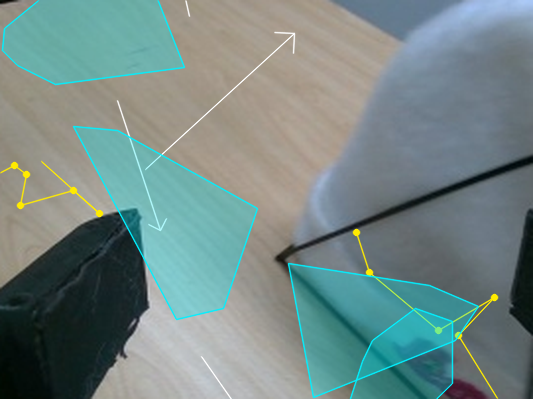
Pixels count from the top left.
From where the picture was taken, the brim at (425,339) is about 8.9 inches away.
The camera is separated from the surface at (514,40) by 5.1 inches.
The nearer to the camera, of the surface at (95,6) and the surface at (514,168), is the surface at (514,168).
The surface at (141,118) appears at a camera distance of 15.1 inches.
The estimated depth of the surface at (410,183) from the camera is 7.2 inches.
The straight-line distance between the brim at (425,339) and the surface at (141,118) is 11.5 inches.
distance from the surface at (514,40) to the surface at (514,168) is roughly 1.7 inches
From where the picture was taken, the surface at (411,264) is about 8.1 inches away.
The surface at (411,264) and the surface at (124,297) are 6.2 inches apart.
